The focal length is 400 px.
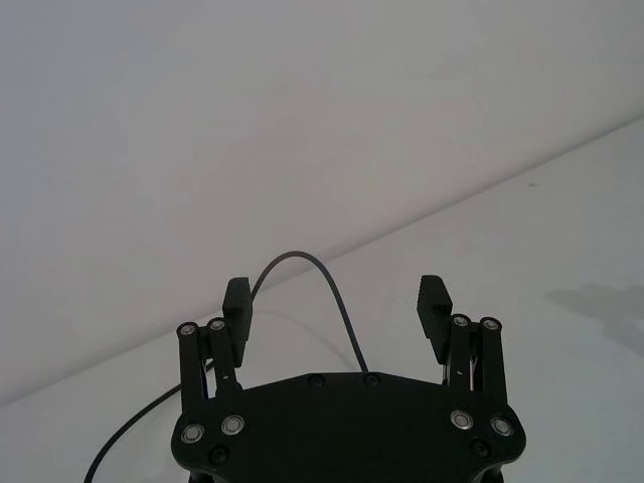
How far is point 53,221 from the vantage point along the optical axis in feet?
1.080

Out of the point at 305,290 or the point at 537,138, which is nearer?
the point at 305,290

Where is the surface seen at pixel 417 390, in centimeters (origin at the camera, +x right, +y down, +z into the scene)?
(2.7, 4.2, 11.2)

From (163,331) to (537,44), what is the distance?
565 mm

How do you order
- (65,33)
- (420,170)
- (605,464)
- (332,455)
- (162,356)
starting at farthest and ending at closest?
(420,170) → (162,356) → (65,33) → (605,464) → (332,455)

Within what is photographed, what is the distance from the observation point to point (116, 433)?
34.7cm

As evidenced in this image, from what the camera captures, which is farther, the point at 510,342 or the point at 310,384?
the point at 510,342

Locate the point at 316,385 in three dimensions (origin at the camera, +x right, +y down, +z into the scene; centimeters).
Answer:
(-0.1, 4.2, 11.6)

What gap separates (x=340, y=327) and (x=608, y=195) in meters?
0.350

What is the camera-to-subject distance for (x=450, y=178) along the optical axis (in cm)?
53.9

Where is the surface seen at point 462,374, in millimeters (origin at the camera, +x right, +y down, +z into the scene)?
(48, 44, 133)

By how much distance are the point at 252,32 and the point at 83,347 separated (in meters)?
0.339

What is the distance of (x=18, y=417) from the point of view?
1.234 feet

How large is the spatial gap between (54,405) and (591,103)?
0.788m

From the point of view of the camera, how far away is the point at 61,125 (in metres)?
0.308

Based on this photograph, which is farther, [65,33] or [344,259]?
[344,259]

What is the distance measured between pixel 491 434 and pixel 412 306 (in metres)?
0.290

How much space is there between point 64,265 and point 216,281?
0.465 feet

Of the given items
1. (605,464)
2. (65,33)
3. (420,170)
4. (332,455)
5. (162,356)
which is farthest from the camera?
(420,170)

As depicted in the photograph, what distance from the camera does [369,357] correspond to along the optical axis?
351mm

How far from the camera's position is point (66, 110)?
307mm

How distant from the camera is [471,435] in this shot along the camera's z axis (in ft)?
0.327

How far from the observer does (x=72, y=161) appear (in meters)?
0.321
